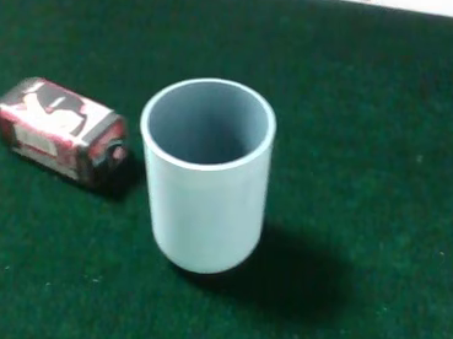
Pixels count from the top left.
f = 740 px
> Is the breadth of the cup smaller than 50 millimeters? True or false?
false
> Need the cup's length.
Probably 115 millimeters.
> i need the depth for the cup
Looks like 441 millimeters.
